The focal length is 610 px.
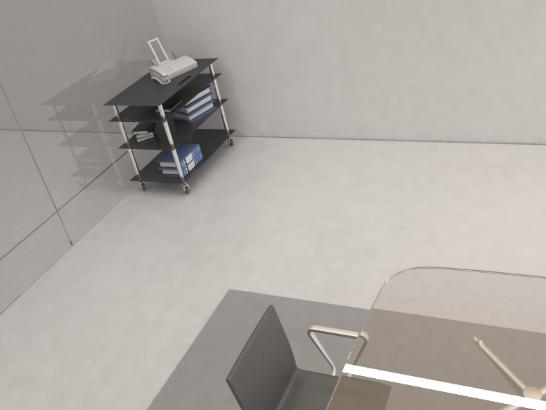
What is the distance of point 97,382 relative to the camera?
362 cm

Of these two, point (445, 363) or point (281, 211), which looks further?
point (281, 211)

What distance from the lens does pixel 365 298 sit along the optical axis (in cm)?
377

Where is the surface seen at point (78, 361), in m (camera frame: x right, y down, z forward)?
(-1.18, 0.95, 3.80)

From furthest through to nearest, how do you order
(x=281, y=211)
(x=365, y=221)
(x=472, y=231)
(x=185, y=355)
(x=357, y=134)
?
(x=357, y=134) → (x=281, y=211) → (x=365, y=221) → (x=472, y=231) → (x=185, y=355)

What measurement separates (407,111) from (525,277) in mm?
2774

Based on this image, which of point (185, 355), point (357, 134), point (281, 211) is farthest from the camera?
point (357, 134)

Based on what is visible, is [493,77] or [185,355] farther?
[493,77]

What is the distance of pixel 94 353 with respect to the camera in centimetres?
383

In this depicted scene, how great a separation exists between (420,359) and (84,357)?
2.27 meters

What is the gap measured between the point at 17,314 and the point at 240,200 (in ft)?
6.03

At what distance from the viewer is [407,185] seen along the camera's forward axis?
4721mm

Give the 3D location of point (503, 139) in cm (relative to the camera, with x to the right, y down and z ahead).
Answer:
(188, -53, 496)

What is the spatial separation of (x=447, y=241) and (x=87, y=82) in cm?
304

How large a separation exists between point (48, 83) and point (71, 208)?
98 centimetres

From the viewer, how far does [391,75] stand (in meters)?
5.03

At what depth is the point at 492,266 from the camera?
3773mm

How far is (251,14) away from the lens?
5239mm

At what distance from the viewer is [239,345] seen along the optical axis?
143 inches

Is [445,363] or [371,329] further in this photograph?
[371,329]

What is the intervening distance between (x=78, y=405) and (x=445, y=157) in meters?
3.26

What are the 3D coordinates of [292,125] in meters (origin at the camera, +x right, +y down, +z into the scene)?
(0.18, -0.75, 5.72)

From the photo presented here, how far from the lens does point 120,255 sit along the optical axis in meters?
4.68
